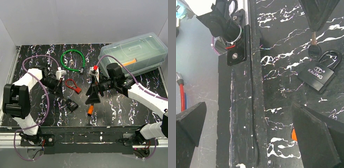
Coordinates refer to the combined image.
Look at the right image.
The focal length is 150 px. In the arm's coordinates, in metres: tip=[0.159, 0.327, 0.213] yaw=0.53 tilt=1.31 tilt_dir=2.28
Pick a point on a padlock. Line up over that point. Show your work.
Padlock: pixel (316, 74)
Where the gripper would land: (302, 125)
Offset right in the image ≈ 0.048 m
Offset up in the image ≈ 0.089 m
Image right, in the arm's axes = (cos(yaw), sin(yaw)) = (cos(0.53), sin(0.53)) = (0.863, 0.506)
Image up, in the arm's axes = (-sin(yaw), cos(yaw)) = (-0.506, 0.863)
Move = offset right * image right + offset up * image up = 0.048 * (0.863, 0.506) + 0.089 * (-0.506, 0.863) = (-0.004, 0.101) m
Goal = tip + move = (0.159, 0.327) + (-0.004, 0.101) = (0.155, 0.428) m
Distance to move = sqrt((-0.004)^2 + 0.101^2) = 0.101 m
Lined up to begin with (within 0.02 m)? 0.101 >= 0.02, so no
